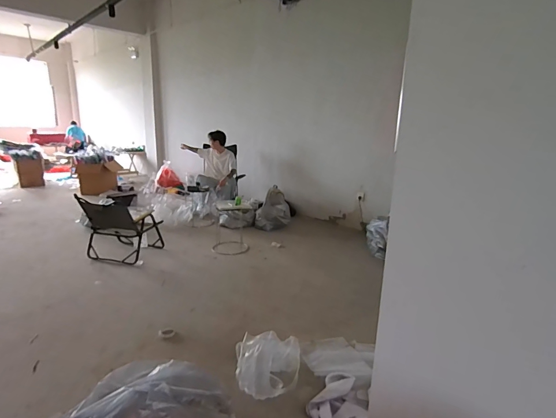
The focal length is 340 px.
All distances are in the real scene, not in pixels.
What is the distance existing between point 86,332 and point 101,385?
786 mm

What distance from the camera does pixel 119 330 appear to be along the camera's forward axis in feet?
6.79

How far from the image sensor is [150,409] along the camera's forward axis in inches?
47.14

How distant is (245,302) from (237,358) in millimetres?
757

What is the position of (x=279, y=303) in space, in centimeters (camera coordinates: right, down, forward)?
(1.1, 71.0, 256.9)

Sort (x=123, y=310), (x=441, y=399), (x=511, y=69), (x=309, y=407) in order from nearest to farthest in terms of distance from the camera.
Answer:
1. (x=511, y=69)
2. (x=441, y=399)
3. (x=309, y=407)
4. (x=123, y=310)

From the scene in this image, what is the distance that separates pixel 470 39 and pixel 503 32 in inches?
2.39

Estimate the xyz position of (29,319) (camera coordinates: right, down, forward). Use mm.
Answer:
(-1605, 710, 2192)

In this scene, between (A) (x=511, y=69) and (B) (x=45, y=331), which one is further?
(B) (x=45, y=331)

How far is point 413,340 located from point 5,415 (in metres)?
1.87

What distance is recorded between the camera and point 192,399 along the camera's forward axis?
134.0 centimetres

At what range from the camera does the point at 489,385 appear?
87.6 centimetres

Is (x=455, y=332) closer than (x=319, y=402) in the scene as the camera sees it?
Yes

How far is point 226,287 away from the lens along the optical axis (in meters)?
2.72

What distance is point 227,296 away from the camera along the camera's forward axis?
257.3cm

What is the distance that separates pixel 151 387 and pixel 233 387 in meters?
0.48

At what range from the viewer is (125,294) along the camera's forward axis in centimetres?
252.0

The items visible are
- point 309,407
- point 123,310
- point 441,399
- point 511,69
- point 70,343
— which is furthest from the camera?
point 123,310

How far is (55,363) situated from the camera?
1.82 metres

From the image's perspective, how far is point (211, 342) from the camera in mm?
1989

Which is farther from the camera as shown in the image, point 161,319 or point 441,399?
point 161,319

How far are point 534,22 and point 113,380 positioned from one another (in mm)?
1770

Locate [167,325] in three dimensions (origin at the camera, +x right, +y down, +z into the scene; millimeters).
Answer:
(-695, 728, 2135)
